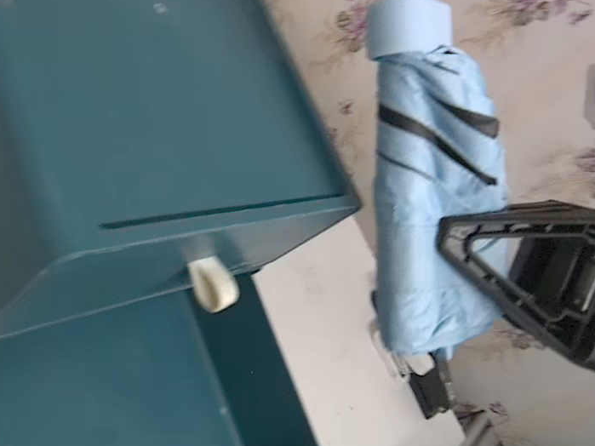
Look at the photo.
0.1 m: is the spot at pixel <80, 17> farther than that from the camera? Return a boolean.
True
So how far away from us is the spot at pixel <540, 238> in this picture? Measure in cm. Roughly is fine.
30 cm
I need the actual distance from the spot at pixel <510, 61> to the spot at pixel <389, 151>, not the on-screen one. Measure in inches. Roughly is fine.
23 in
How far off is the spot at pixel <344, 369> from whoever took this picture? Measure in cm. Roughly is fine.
64 cm
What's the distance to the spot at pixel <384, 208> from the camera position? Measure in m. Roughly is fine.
0.29 m
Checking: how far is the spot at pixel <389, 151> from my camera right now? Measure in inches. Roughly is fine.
11 in
